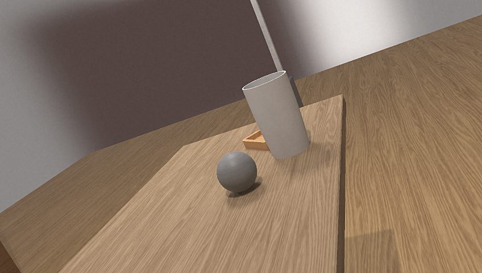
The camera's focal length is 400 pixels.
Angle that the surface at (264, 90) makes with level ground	90 degrees
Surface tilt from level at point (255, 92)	90 degrees
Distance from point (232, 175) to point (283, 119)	16 centimeters
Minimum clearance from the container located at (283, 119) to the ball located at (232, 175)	7 centimeters
